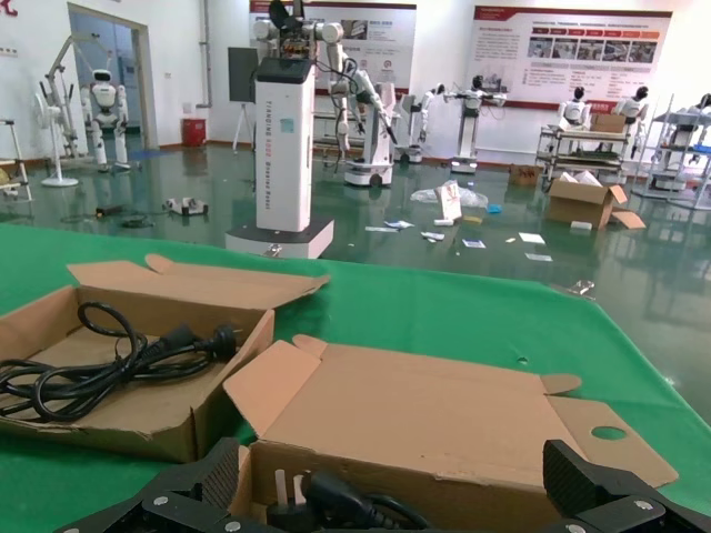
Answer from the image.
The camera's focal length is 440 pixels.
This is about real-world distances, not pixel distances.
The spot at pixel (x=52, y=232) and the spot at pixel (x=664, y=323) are 2838mm apart.
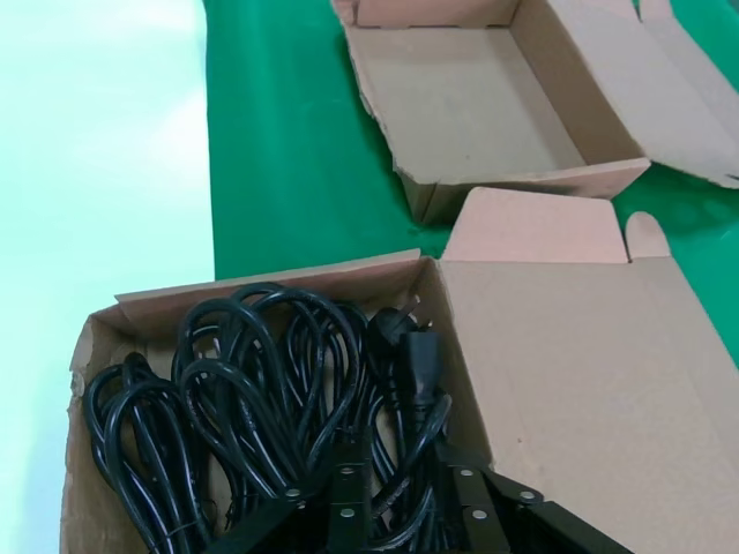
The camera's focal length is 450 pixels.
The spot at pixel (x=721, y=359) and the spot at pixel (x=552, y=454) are 183mm apart.
